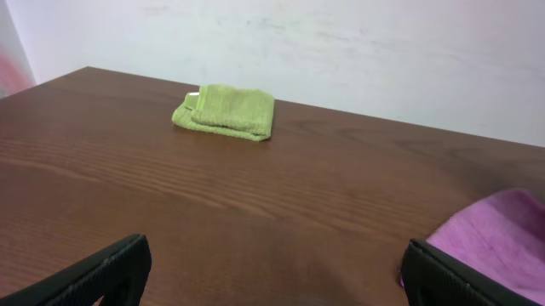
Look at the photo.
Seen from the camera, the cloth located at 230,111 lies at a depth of 48 cm.
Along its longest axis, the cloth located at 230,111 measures 16 cm.
